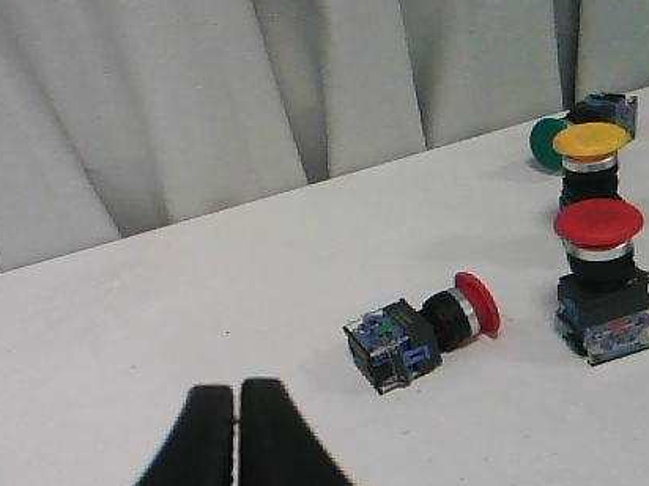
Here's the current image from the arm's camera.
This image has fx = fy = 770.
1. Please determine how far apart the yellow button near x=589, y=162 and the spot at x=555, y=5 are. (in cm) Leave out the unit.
23.6
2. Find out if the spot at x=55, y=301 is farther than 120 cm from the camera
No
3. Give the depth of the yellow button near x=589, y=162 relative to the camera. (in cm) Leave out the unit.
43.8
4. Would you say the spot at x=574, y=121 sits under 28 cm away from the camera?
No
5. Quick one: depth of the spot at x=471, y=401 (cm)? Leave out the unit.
40.3
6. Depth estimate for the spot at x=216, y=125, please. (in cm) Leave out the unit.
60.1
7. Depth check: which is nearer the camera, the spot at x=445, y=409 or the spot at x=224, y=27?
spot at x=445, y=409
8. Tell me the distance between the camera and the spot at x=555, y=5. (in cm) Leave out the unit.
62.4
